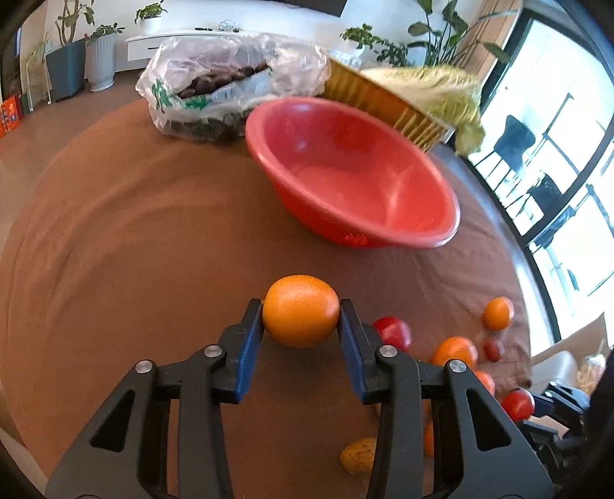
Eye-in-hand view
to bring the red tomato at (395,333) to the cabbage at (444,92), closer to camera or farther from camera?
Farther.
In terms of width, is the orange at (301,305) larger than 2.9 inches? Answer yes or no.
No.
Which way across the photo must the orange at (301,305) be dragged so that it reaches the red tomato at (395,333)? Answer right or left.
Right.
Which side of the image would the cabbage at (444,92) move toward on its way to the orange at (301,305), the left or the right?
Left.
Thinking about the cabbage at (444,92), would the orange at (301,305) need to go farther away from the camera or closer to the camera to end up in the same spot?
Farther.
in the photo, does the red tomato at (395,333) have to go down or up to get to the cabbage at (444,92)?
Up.
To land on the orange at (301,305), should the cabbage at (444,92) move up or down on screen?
Down.
